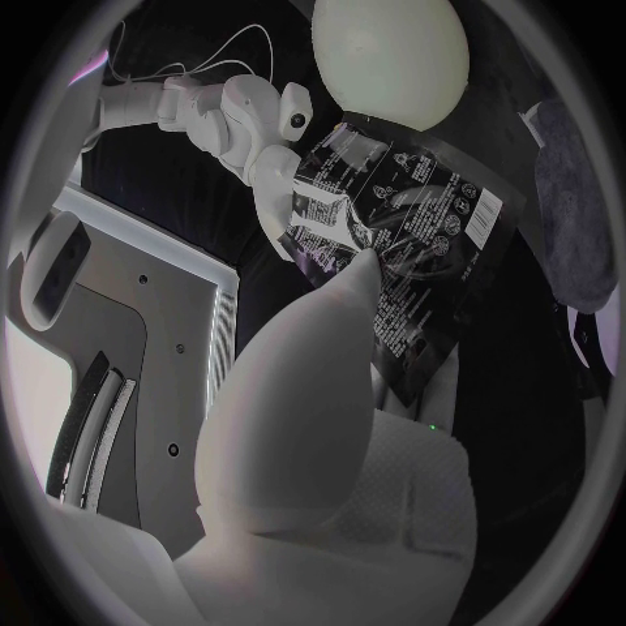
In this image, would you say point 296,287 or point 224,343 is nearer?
point 296,287

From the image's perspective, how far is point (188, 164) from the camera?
84.9cm

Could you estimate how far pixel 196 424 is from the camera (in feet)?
3.17

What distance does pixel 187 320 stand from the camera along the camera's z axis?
1153 mm

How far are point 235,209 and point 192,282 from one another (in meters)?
0.59

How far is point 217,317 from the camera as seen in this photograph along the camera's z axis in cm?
132.4

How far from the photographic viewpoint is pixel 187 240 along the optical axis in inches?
50.97

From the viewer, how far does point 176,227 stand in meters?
1.18

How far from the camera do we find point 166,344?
38.96 inches

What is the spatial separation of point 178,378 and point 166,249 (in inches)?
34.01

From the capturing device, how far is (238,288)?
5.055 feet

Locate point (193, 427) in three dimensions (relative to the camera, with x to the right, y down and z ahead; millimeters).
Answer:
(-825, 617, 950)

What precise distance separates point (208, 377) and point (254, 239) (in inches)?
37.14

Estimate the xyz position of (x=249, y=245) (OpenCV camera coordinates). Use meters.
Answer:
(-0.559, -0.466, 1.424)

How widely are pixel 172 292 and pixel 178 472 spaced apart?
1.03 m

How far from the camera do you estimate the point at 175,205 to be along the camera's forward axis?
1.03 metres

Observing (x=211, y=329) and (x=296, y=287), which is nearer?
(x=296, y=287)

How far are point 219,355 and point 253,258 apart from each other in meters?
0.69

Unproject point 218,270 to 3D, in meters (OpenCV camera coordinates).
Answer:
(-0.873, -0.313, 1.454)

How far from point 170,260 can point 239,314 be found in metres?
0.72
